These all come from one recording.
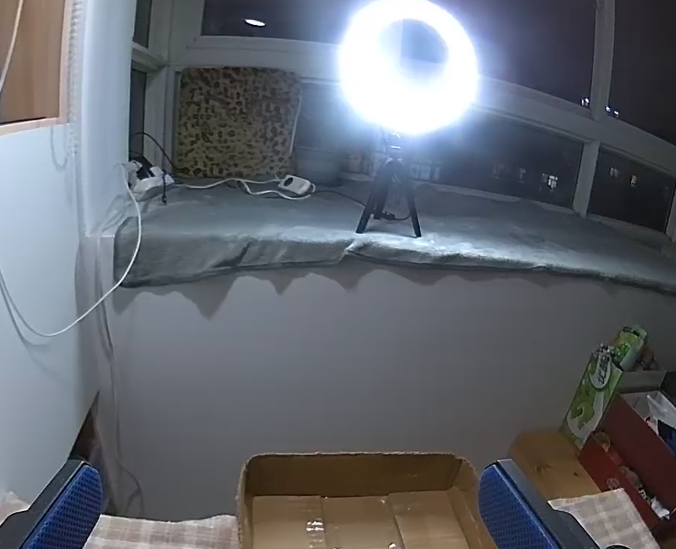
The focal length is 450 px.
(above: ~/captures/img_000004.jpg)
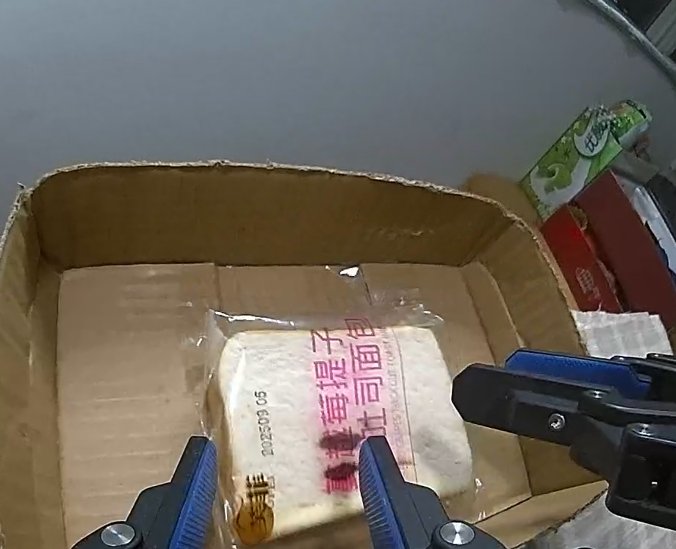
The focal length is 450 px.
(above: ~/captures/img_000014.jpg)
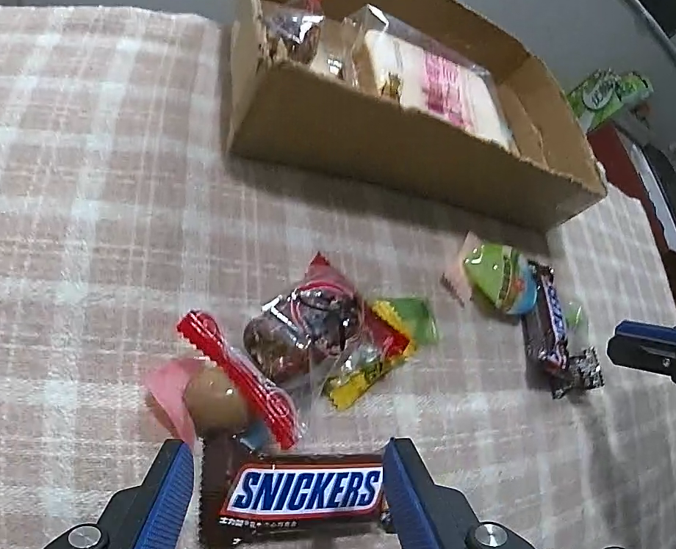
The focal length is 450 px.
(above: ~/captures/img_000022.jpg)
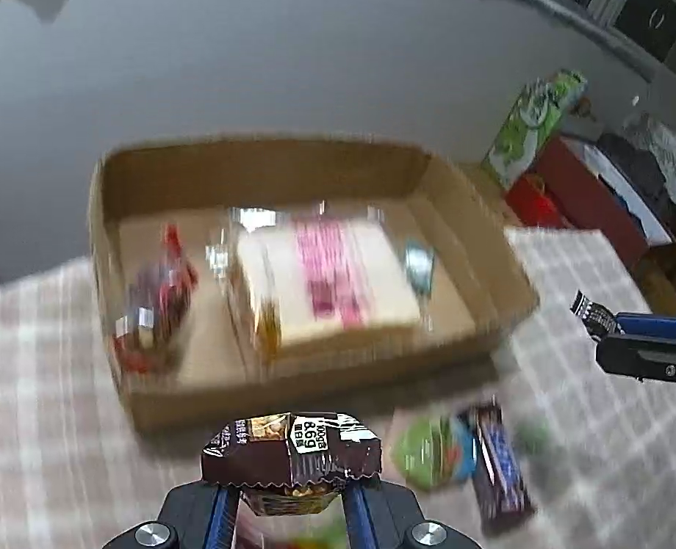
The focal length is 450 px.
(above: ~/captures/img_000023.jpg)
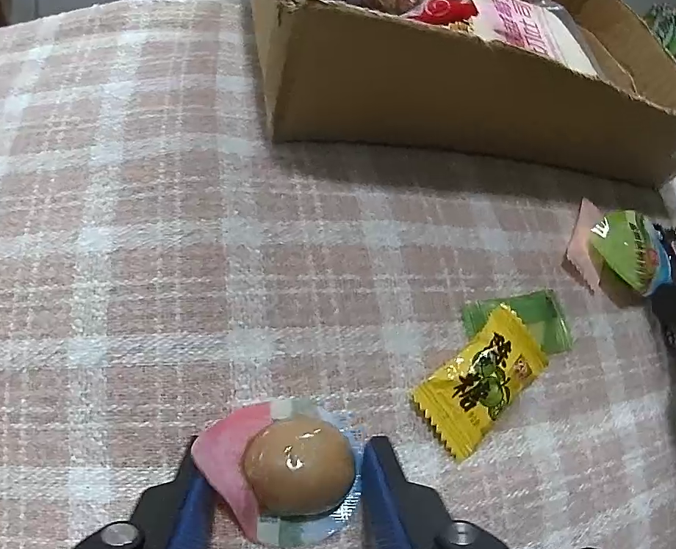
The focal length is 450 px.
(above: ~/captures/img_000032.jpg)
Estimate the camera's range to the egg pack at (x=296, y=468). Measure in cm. The depth is 10.4 centimetres.
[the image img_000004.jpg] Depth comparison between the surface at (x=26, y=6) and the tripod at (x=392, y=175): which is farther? Looks like the tripod at (x=392, y=175).
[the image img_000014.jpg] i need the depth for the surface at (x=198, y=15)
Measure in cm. It's roughly 44.7 centimetres from the lens.
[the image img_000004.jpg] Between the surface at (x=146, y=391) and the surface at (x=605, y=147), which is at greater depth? The surface at (x=605, y=147) sits farther back.
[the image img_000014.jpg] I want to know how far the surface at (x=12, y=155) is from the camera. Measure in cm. It's roughly 50.4 centimetres from the lens.
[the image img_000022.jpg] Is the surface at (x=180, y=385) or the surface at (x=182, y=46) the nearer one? Going with the surface at (x=180, y=385).
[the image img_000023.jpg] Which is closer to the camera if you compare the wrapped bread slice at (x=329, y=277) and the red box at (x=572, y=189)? That would be the wrapped bread slice.
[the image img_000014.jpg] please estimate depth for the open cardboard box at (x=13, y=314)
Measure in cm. About 13.0 centimetres from the camera.
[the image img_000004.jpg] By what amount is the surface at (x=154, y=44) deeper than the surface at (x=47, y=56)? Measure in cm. Approximately 63.6 centimetres.
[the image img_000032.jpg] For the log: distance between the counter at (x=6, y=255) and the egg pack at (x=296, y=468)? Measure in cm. That's roughly 11.7 centimetres.
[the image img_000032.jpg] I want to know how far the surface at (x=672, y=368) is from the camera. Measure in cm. 17.4 centimetres or so.
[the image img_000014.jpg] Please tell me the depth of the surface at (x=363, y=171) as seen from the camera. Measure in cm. Approximately 77.1 centimetres.
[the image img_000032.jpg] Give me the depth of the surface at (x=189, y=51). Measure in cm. Somewhere near 18.3 centimetres.
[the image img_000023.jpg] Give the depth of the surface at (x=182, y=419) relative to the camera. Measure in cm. Depth: 20.6 centimetres.
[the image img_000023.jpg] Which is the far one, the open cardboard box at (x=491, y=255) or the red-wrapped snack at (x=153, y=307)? The open cardboard box is more distant.
